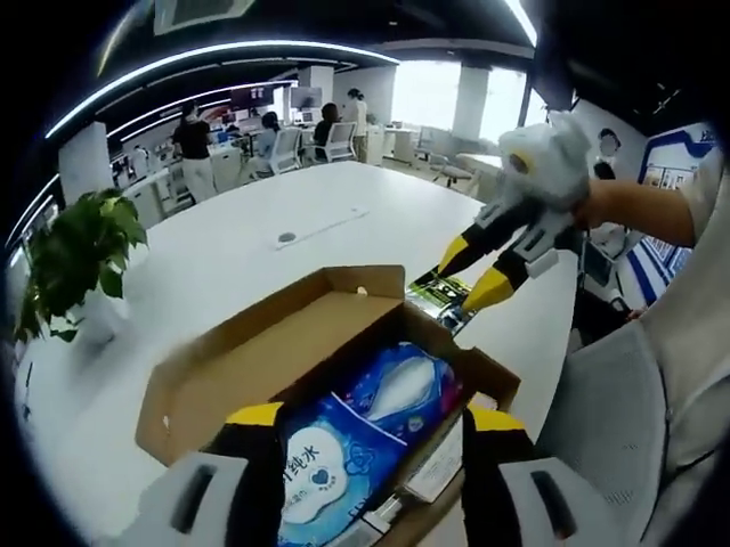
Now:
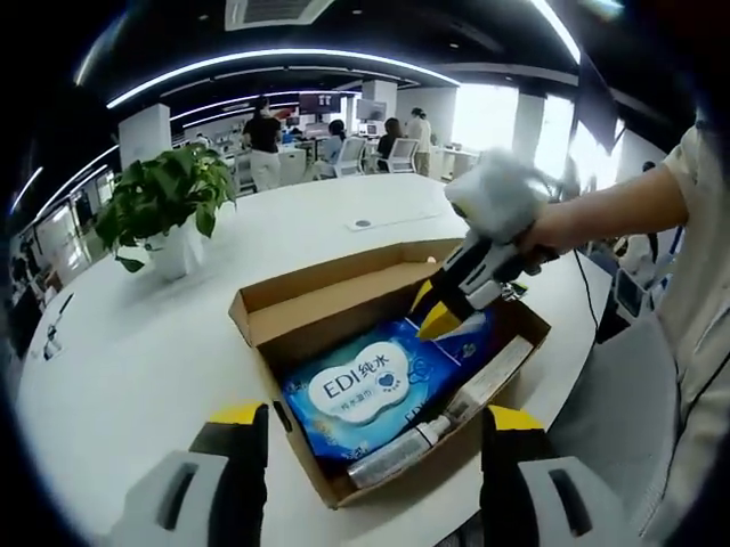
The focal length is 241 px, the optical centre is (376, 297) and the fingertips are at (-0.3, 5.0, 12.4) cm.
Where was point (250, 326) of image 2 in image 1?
[169, 422]
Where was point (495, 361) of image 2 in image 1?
[447, 443]
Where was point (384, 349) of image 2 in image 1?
[313, 437]
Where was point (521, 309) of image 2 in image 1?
[479, 362]
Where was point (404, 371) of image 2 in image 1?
[338, 463]
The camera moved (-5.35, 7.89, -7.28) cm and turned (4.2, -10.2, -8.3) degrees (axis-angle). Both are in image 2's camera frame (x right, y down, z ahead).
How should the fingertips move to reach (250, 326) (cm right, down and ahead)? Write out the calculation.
Match in image 1: (169, 422)
Lens distortion: too large to triangulate
Estimated depth ≈ 25.7 cm
Right of the camera ≈ -15.0 cm
Down from the camera ≈ 3.4 cm
Offset = (right, down, depth) - fingertips = (-15.0, 3.4, 25.7) - (-0.3, 5.0, 12.4) = (-14.7, -1.6, 13.3) cm
Between the fingers? no
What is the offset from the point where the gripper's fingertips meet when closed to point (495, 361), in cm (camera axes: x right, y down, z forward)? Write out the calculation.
Match in image 1: (447, 443)
Lens distortion: too large to triangulate
Estimated depth ≈ 22.6 cm
Right of the camera ≈ 12.6 cm
Down from the camera ≈ 6.8 cm
Offset = (right, down, depth) - fingertips = (12.6, 6.8, 22.6) - (-0.3, 5.0, 12.4) = (12.9, 1.8, 10.2) cm
Between the fingers? no
